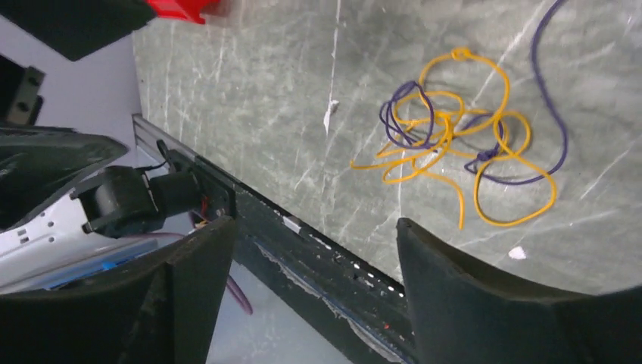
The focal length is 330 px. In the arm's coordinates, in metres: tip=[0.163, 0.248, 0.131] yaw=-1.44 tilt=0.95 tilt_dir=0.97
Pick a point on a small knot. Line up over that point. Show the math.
Small knot: at (484, 155)
Spot straight below the gripper: (441, 173)
Gap right in the picture ≈ 0.027 m
Gap up in the picture ≈ 0.017 m
Picture right, in the arm's axes = (cos(yaw), sin(yaw)) = (cos(-1.44), sin(-1.44)) = (0.130, -0.991)
Picture up, in the arm's axes = (-sin(yaw), cos(yaw)) = (0.991, 0.130)
Move = gap right × picture right + gap up × picture up = 0.027 × (0.130, -0.991) + 0.017 × (0.991, 0.130) = (0.020, -0.025) m
Target = tip + move = (0.163, 0.248) + (0.020, -0.025) = (0.183, 0.223) m
Distance to move = √(0.020² + (-0.025)²) = 0.032 m
Lined up before moving (within 0.02 m)? 0.032 ≥ 0.02, so no
